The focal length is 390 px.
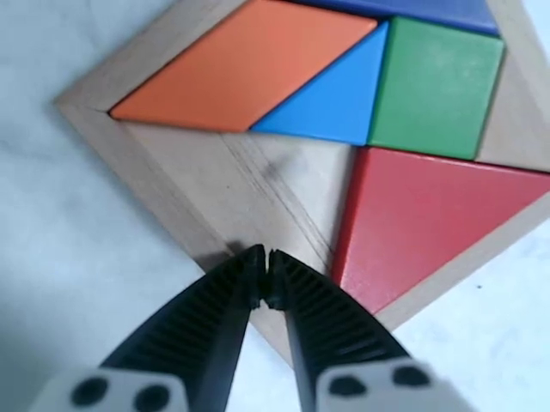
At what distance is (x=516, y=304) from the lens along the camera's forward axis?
0.153 m

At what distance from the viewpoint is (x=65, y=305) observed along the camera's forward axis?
0.400ft

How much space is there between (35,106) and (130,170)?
0.097 feet

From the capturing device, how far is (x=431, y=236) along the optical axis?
13.4cm

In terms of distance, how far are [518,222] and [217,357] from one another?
11.7cm

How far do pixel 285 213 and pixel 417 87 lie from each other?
0.186 ft

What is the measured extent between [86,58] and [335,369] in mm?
101

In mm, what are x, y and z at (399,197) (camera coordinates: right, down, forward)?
(39, -3, 128)

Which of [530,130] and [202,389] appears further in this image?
[530,130]

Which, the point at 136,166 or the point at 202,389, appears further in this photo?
the point at 136,166

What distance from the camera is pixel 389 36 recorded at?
0.379 ft

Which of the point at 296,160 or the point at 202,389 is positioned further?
the point at 296,160

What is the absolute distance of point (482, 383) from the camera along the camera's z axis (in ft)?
0.522

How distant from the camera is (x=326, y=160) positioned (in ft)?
0.412

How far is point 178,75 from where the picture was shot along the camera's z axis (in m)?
0.107

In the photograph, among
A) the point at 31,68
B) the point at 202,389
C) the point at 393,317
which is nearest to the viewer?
the point at 202,389

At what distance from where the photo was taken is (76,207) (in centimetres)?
11.5

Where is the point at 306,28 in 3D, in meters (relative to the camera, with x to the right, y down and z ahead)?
(0.007, -0.051, 0.111)

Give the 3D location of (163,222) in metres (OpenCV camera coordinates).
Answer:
(-0.037, 0.005, 0.120)

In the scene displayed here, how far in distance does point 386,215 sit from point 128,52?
0.302 ft

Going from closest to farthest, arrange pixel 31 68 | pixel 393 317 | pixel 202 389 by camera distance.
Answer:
pixel 202 389
pixel 31 68
pixel 393 317

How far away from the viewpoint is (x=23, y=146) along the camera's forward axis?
10.9cm

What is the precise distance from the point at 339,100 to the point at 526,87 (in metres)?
0.065
